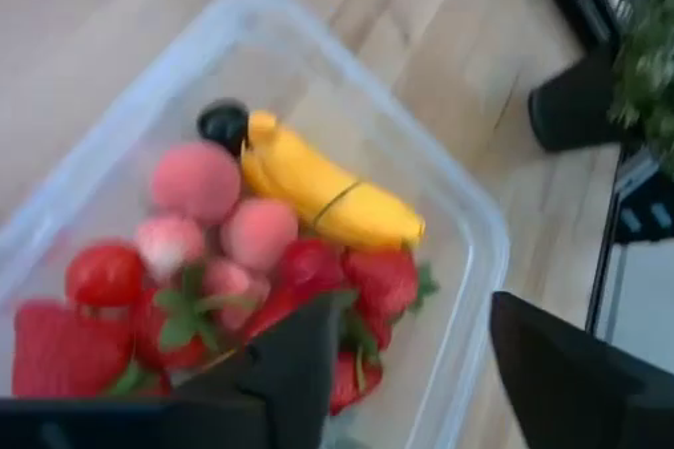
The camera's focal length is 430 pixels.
Operator: longest dimension the yellow banana at (359,215)
(Unit: mm) Just the number.
Robot: 81
Operator: how far apart the produce at (261,227) and the toy fruit at (196,170)
(Unit: mm) Just the number.
Robot: 33
Operator: The produce at (261,227) vs the red strawberry at (72,347), which is nearer the lens?
Robot: red strawberry
Operator: Would you mind estimating how wide the produce at (261,227) is (mm)? Just the number.
Robot: 25
Operator: Give the depth of the toy fruit at (196,170) relative to the camera. (Unit: mm) Just the number.
Robot: 162
Operator: How far away from the viewer does the yellow banana at (359,215) sit (mm)? Just the number.
Robot: 198
